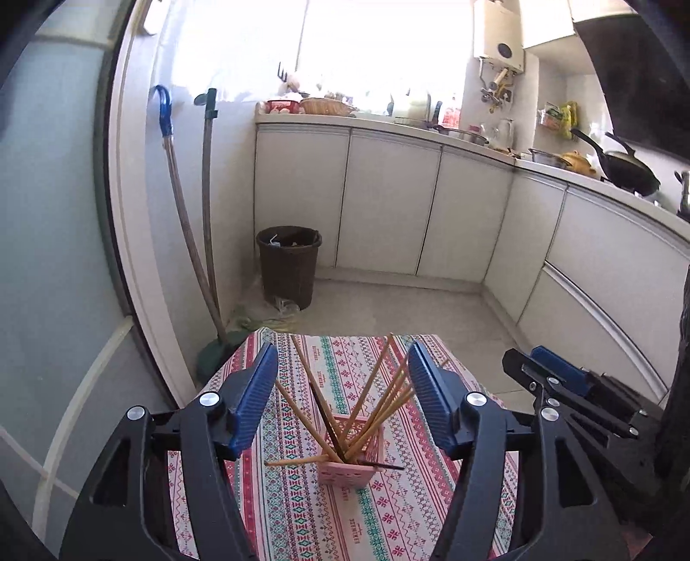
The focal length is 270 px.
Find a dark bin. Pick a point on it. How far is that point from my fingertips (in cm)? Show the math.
Where the fingertips would meet: pixel (344, 351), depth ≈ 13.1 cm
Dark bin: pixel (288, 266), depth ≈ 96.0 cm
Forward = object depth − fingertip depth = 96.0 − 13.1 = 82.9 cm
Right of the fingertips ≈ -20.6 cm
Down from the fingertips ≈ -9.3 cm
Distance = √(forward² + right² + down²) = √(82.9² + (-20.6)² + (-9.3)²) = 85.9 cm
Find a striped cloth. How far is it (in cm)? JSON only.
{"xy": [415, 497], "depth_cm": 28.2}
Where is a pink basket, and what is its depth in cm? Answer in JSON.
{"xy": [334, 474], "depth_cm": 27.0}
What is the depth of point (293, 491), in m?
0.281
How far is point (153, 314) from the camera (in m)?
0.328
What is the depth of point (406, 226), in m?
1.181
